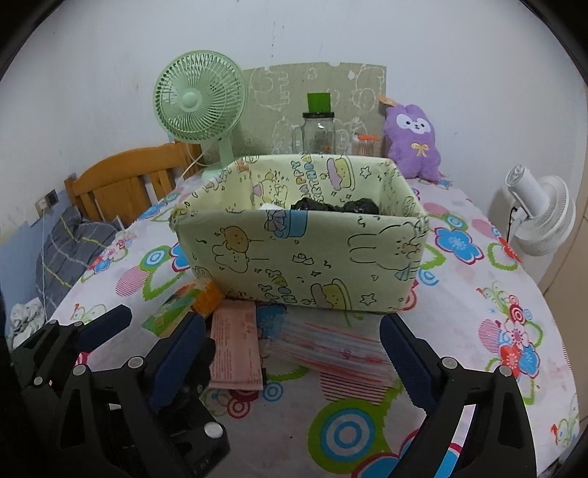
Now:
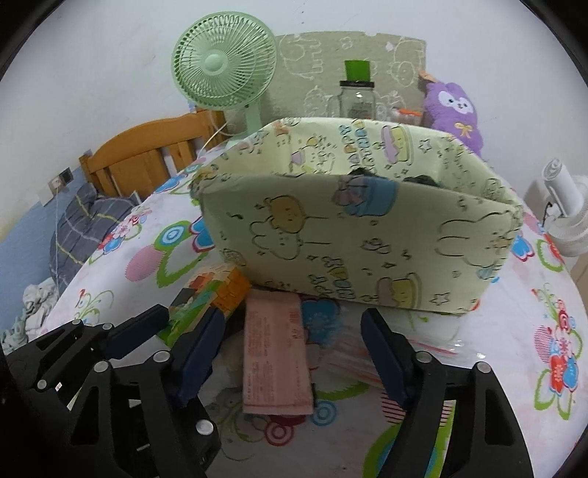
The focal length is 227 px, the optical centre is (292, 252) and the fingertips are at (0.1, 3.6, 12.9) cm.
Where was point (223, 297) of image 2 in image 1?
[201, 302]
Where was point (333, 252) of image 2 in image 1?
[272, 265]
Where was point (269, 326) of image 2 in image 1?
[229, 324]
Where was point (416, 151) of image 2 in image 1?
[357, 177]
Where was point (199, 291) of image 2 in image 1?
[176, 298]
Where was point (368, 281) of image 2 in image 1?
[303, 287]
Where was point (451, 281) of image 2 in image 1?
[372, 283]
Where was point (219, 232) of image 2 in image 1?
[191, 253]
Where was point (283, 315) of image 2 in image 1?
[240, 316]
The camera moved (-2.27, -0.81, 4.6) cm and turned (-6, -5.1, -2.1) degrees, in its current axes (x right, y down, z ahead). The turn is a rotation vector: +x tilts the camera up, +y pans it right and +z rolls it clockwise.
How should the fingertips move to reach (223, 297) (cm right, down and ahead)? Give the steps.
Match in image 1: (201, 302)
Lens distortion: too large to triangulate
Estimated depth ≈ 13.5 cm
Right of the camera ≈ -4.3 cm
Down from the camera ≈ 2.8 cm
Offset = (right, down, depth) − fingertips = (-4.3, 2.8, 13.5) − (0.1, 3.6, 12.9) = (-4.4, -0.8, 0.6) cm
Would closing now pinch that exact spot? maybe
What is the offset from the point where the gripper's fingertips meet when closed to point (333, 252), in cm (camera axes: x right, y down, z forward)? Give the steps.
Match in image 1: (272, 265)
Lens distortion: small
Corrected for the turn = (272, 265) rotated by (6, 5.1, 2.1) degrees = (292, 241)
Parallax in x = 292 − 333 = -41 px
Pixels from centre = 292 − 292 = 0 px
Depth = (focal length × move right − pixels from centre × move ahead) ÷ parallax = (227 × (-2.27) − 0 × 4.6) ÷ (-41) = (-515.29 − 0) ÷ (-41) = -515.29 ÷ (-41) = 12.6 cm
Right of the camera = (x − centre x) × depth ÷ focal length = (333 − 292) × 12.6 ÷ 227 = 2.3 cm
Down from the camera = (y − centre y) × depth ÷ focal length = (252 − 252) × 12.6 ÷ 227 = 0.0 cm
Offset = (right, down, depth) − fingertips = (2.3, 0.0, 12.6) − (0.1, 3.6, 12.9) = (2.2, -3.6, -0.3) cm
Would closing now pinch that exact spot? no
